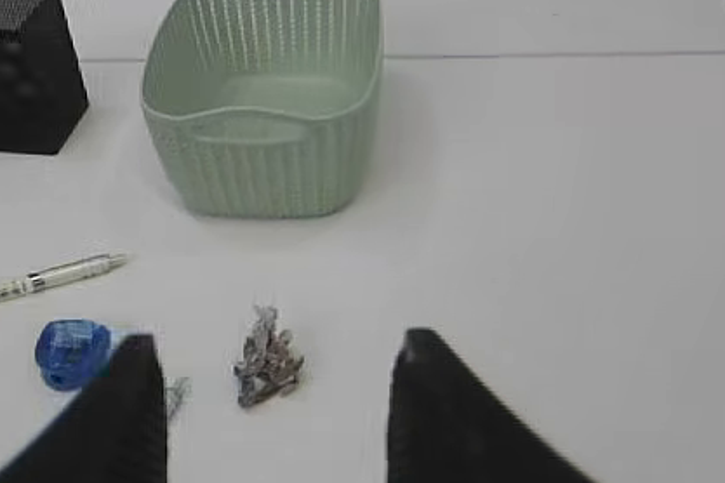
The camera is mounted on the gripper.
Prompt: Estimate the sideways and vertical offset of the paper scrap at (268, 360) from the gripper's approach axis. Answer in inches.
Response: The alignment correction needed for the paper scrap at (268, 360) in the gripper's own frame is 0.1 in right and 8.2 in down.

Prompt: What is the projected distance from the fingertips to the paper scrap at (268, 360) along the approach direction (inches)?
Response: The gripper's remaining advance to be level with the paper scrap at (268, 360) is 11.0 in.

